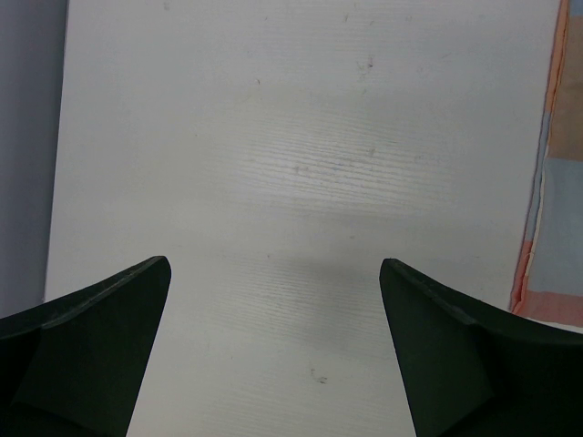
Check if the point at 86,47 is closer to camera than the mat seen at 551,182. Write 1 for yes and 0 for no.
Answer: 0
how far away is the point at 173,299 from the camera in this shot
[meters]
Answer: 0.334 m.
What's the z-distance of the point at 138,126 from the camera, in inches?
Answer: 13.0 in.
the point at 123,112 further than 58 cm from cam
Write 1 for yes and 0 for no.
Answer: 0
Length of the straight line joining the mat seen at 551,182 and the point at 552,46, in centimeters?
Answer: 10.3 cm.
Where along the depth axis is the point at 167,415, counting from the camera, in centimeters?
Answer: 34.1 cm.
